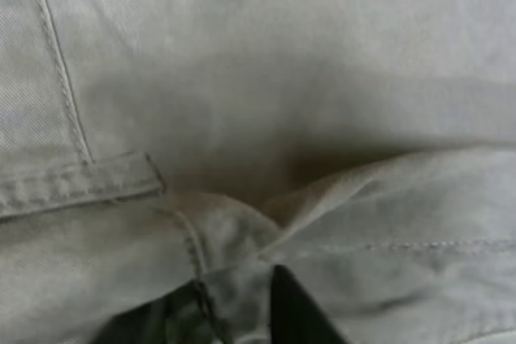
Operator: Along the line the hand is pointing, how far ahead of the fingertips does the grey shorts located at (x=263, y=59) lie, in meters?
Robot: 0.050 m
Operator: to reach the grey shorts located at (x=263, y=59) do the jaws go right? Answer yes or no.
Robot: yes
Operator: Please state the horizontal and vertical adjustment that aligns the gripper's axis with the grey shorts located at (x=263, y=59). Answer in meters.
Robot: right: 0.012 m / up: 0.038 m
